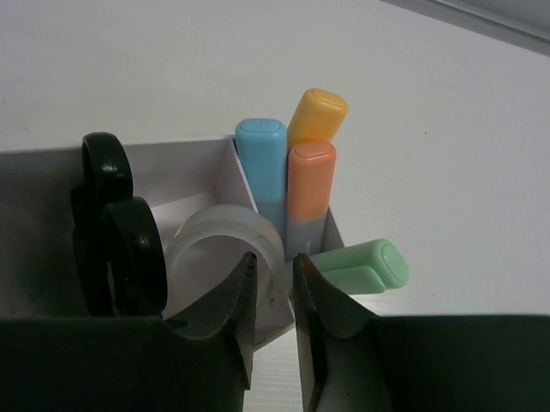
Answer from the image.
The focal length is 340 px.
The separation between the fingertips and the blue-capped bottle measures 0.05 m.
